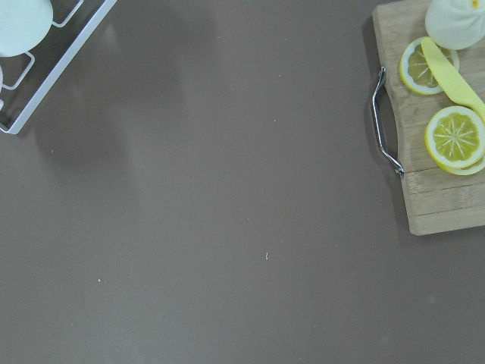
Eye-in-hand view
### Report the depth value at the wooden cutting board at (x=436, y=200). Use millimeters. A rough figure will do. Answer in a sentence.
Measured from the camera, the wooden cutting board at (x=436, y=200) is 354 millimeters away.

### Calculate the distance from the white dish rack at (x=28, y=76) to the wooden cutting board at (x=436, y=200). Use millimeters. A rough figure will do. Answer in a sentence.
Between the white dish rack at (x=28, y=76) and the wooden cutting board at (x=436, y=200), the distance is 459 millimeters.

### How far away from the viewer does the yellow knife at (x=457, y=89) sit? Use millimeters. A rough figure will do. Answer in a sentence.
The camera depth at the yellow knife at (x=457, y=89) is 345 millimeters.

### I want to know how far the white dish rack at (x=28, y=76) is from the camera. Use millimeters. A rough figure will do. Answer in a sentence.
The depth of the white dish rack at (x=28, y=76) is 394 millimeters.

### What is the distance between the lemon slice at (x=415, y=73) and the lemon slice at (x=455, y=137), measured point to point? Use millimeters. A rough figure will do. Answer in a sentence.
The real-world distance between the lemon slice at (x=415, y=73) and the lemon slice at (x=455, y=137) is approximately 74 millimeters.

